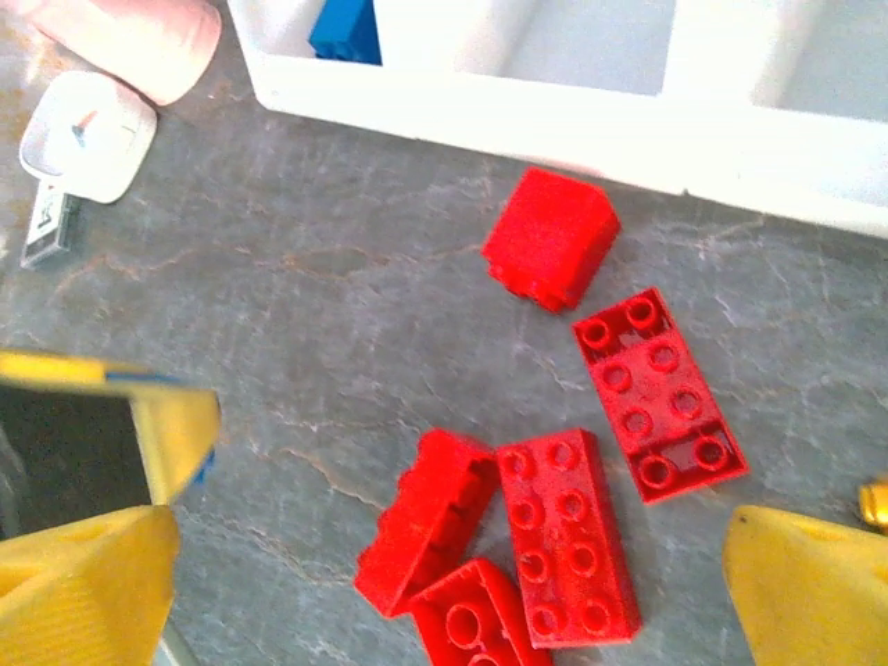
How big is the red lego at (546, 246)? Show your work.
True size ~ 4.6 cm
Edges: (520, 295), (583, 182)
Apparent size = sqrt((583 - 520)**2 + (295 - 182)**2) = 129 px
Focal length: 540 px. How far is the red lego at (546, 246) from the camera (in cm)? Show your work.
Distance = focal length * true size / apparent size = 540 * 4.6 / 129 = 19.3 cm
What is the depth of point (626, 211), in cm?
21.2
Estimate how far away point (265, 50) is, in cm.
28.7
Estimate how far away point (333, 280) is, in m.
0.280
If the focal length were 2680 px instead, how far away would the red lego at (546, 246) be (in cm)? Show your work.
Distance = focal length * true size / apparent size = 2680 * 4.6 / 129 = 95.6 cm
